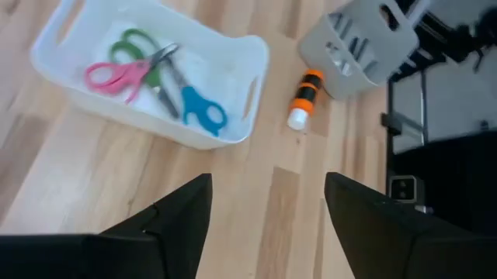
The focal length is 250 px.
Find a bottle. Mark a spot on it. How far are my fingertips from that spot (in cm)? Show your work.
Where the fingertips would meet: at (273, 185), depth ~ 11.0 cm
Bottle: at (311, 84), depth ~ 38.6 cm
Ahead = object depth - fingertip depth = 38.6 - 11.0 = 27.6 cm
Right of the fingertips ~ 8.4 cm
Down from the fingertips ~ -10.8 cm
Total distance = sqrt(ahead**2 + right**2 + down**2) = sqrt(27.6**2 + 8.4**2 + (-10.8)**2) = 30.8 cm
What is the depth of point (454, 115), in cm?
233.1
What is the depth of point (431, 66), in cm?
69.1
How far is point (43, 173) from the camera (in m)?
0.245
